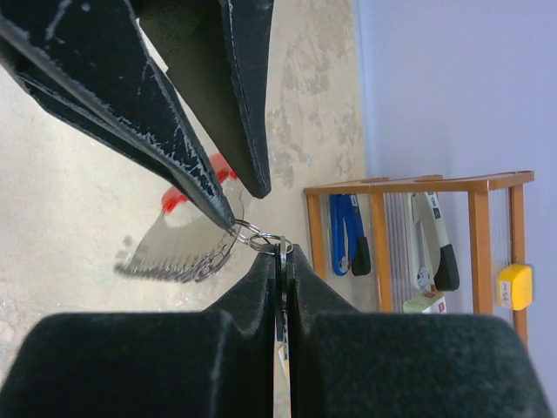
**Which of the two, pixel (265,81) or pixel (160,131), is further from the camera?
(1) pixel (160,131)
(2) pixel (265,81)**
2

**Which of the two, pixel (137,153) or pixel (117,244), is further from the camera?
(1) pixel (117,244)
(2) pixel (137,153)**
1

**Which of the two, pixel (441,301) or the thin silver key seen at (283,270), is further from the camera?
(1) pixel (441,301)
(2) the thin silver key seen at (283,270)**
1

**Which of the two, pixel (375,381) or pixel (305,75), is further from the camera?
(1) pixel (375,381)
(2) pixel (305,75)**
2

